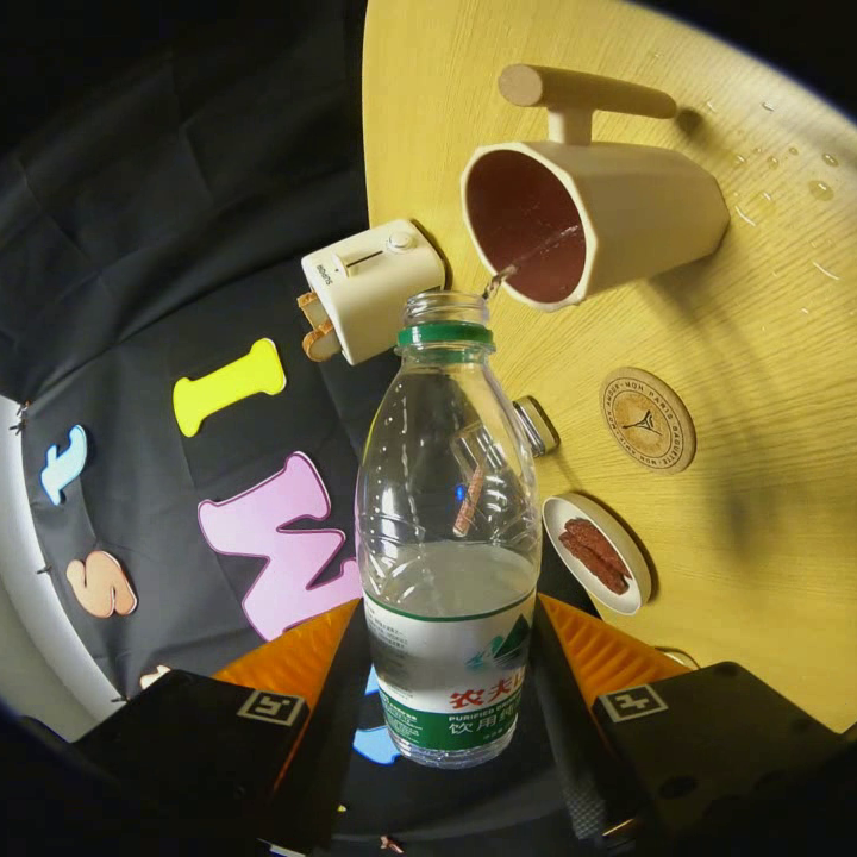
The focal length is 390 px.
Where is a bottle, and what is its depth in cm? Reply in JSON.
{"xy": [448, 524], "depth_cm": 10.2}
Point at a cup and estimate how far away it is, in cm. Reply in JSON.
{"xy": [594, 220], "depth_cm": 9.0}
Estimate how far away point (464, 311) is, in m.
0.11
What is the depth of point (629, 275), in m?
0.12
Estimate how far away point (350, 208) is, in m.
0.78
